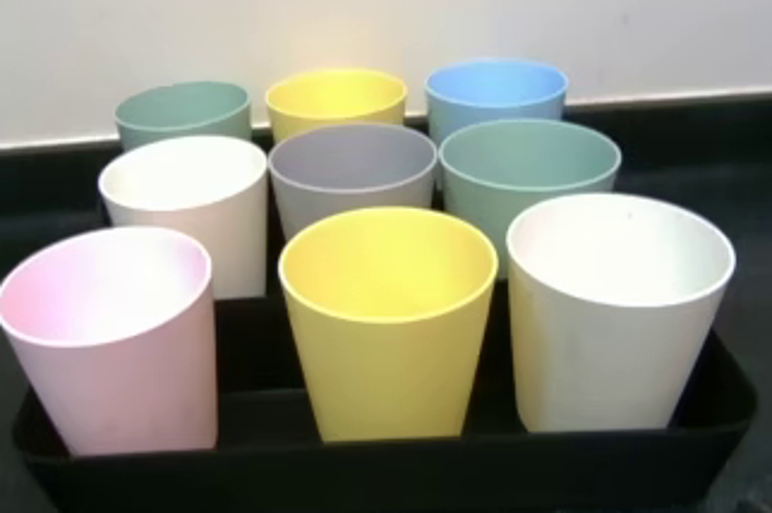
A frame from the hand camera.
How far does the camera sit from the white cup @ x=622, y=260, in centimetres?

About 31.8 cm from the camera.

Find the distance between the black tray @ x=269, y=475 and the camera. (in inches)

Estimated at 11.2 in.

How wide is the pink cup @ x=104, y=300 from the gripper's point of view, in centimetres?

That'd be about 7.0 cm.

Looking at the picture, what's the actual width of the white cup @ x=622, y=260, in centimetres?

My estimate is 6.8 cm.

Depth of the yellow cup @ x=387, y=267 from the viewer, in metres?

That's 0.320 m.

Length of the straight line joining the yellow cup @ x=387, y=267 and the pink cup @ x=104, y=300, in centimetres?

My estimate is 11.8 cm.

